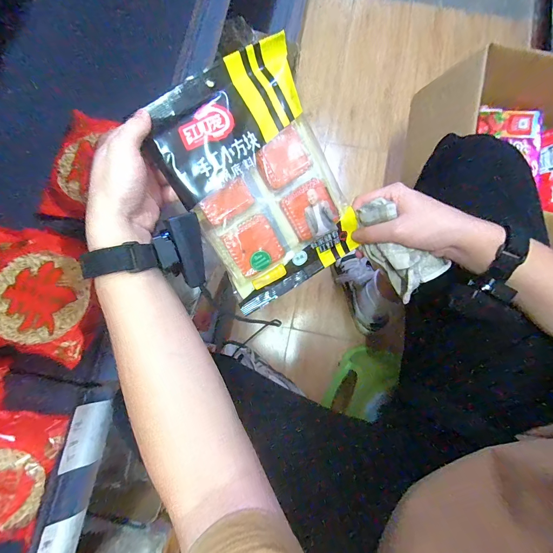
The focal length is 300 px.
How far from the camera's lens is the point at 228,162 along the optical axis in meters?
0.31

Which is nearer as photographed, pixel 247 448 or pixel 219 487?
pixel 219 487

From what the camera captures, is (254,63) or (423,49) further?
(423,49)

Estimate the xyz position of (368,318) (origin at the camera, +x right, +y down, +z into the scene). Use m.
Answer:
(0.239, 0.111, 0.789)

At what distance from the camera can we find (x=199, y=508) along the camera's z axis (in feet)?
0.84

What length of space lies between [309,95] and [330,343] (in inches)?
32.29

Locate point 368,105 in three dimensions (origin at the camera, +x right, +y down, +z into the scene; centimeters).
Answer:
(31.2, -58.2, 103.0)

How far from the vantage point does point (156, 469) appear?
261 millimetres

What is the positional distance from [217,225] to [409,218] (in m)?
0.21

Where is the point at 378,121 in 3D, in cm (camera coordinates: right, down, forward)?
(34.0, -51.5, 100.5)

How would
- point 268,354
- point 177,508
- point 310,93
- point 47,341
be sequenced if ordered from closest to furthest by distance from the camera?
point 177,508, point 47,341, point 268,354, point 310,93

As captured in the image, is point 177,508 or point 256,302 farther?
point 256,302

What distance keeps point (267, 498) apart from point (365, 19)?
1.45 m

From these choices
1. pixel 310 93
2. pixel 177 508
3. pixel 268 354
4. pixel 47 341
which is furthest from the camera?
pixel 310 93

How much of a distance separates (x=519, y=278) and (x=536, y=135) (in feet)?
1.88

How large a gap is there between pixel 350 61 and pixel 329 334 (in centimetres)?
95.9

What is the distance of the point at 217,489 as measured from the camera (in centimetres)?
26.1

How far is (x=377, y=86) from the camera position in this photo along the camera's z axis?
1.05 m

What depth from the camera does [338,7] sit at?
1.10 m

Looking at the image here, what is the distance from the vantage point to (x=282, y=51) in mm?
307

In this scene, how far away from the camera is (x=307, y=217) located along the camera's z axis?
346 millimetres

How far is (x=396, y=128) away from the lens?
987mm

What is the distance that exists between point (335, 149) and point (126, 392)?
91.9cm
